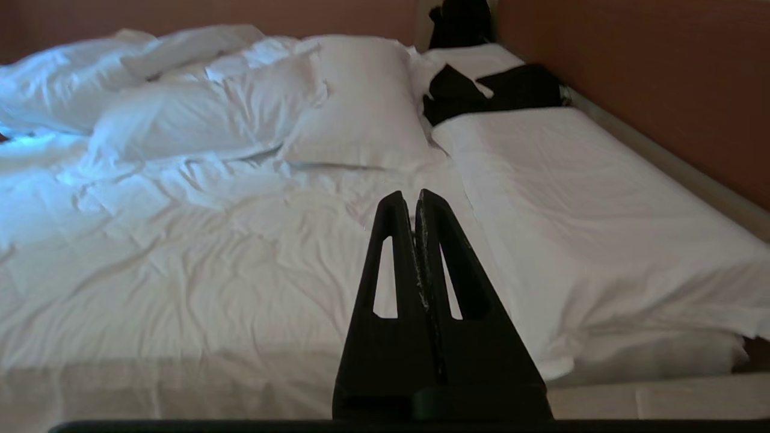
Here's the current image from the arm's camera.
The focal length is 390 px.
the pillow located at 172,122 camera depth: 1168 millimeters.
longest extent of the pillow located at 172,122: 736 millimeters.
